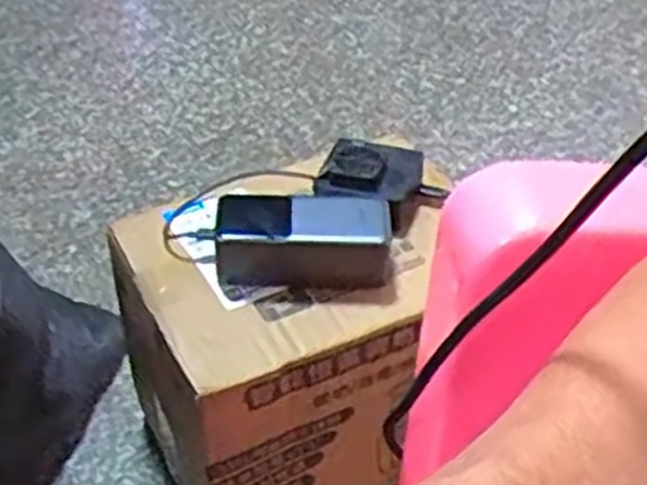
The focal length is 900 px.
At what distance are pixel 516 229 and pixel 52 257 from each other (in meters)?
0.876

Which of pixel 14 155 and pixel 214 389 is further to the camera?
pixel 14 155

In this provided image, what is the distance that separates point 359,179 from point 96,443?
0.406 meters

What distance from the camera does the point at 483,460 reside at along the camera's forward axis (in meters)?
0.265

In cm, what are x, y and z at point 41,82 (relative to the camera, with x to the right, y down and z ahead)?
(-48.0, -27.2, 152.3)

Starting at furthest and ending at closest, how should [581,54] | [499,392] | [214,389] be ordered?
[581,54] > [214,389] > [499,392]

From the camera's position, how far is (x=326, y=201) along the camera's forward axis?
27.71 inches

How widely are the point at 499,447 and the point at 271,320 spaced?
416mm

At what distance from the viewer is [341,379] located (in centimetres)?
68.8

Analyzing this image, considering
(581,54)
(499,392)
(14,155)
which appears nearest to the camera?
(499,392)

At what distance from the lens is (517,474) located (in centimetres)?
25.8

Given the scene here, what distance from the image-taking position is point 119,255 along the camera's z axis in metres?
0.736

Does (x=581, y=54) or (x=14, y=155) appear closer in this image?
(x=14, y=155)

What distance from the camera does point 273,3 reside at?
1.638 metres

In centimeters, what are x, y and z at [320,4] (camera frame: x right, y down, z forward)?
(-0.6, -43.6, 165.3)

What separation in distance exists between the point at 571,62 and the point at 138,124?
0.693m

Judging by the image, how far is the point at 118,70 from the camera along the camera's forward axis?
1515 mm

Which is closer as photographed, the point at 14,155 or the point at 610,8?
the point at 14,155

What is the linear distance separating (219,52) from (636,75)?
673 mm

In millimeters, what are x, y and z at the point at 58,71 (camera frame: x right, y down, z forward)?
(-454, -294, 1538)

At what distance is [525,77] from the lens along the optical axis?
141.6 centimetres

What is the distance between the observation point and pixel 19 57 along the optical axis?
1602 mm

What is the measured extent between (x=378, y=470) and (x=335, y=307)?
196 millimetres
